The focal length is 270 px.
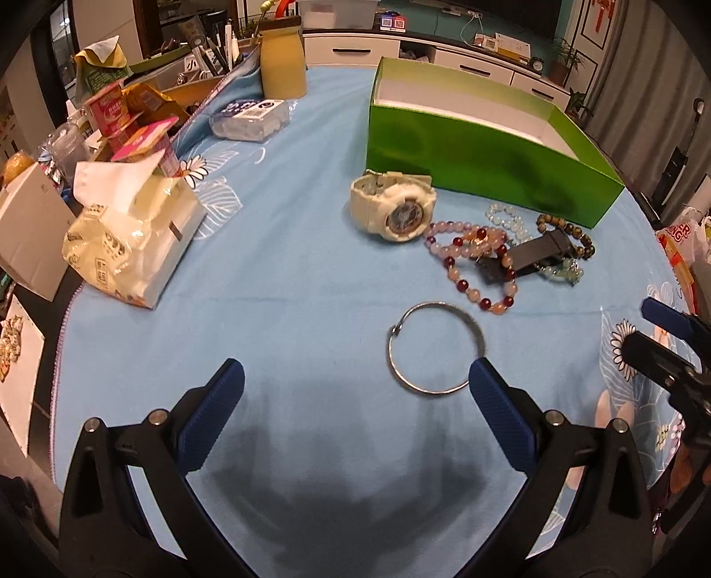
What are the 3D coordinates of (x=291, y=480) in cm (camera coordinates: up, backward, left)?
(-10.6, -11.5, 3.4)

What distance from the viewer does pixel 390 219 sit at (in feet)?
0.59

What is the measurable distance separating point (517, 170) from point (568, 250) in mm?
84

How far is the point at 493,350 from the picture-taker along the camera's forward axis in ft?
0.52

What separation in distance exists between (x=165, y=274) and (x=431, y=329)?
190mm

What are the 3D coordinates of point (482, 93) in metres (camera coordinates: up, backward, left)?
(0.274, -0.294, -0.184)

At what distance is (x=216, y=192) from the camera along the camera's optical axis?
0.22m

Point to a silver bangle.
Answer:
(436, 349)

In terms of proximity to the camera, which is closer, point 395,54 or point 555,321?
point 555,321

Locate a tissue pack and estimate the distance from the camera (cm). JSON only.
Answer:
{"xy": [133, 240], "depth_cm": 13.6}

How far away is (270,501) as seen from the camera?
0.11 metres

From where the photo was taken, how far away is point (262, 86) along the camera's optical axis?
326 millimetres

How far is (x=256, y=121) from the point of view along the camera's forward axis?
0.25 metres

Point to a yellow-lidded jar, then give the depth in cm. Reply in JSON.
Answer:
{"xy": [282, 67], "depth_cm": 29.4}

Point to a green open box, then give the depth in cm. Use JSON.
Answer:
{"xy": [485, 156], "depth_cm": 19.4}

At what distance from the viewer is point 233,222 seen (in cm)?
20.3

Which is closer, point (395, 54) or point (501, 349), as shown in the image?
point (501, 349)

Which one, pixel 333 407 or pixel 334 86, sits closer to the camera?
pixel 333 407

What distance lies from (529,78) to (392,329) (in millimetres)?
2257

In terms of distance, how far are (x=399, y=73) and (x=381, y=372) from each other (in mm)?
374

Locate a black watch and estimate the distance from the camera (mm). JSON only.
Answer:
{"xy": [529, 254], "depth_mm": 176}

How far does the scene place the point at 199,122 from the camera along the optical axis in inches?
9.93

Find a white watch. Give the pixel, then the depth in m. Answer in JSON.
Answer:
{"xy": [393, 207], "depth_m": 0.170}
